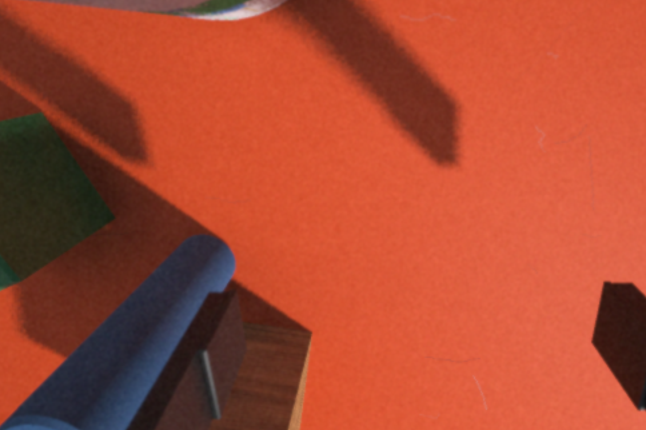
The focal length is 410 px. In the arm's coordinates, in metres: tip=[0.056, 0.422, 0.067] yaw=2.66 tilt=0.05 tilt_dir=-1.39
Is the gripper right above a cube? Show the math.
Cube: at (11, 206)
Spot straight below the gripper: (409, 237)
Offset right in the picture ≈ -0.112 m
Offset up in the picture ≈ 0.026 m
Picture right, in the arm's axes = (cos(yaw), sin(yaw)) = (cos(2.66), sin(2.66)) = (-0.886, 0.463)
Picture up, in the arm's axes = (-sin(yaw), cos(yaw)) = (-0.463, -0.886)
Move = offset right · picture right + offset up · picture up = -0.112 · (-0.886, 0.463) + 0.026 · (-0.463, -0.886) = (0.087, -0.075) m
New position = tip + move = (0.056, 0.422) + (0.087, -0.075) = (0.143, 0.347) m
Distance to move = √(0.087² + (-0.075)²) = 0.115 m
Lined up (within 0.02 m)? 0.115 ≥ 0.02, so no
